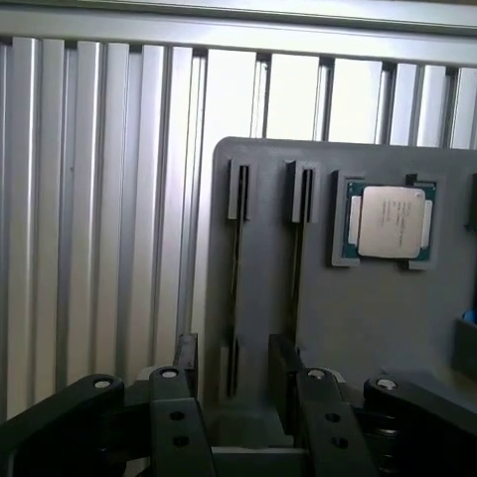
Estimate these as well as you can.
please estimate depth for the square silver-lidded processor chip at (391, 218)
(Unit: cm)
23.0 centimeters

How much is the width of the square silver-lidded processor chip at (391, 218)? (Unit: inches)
1.5 inches

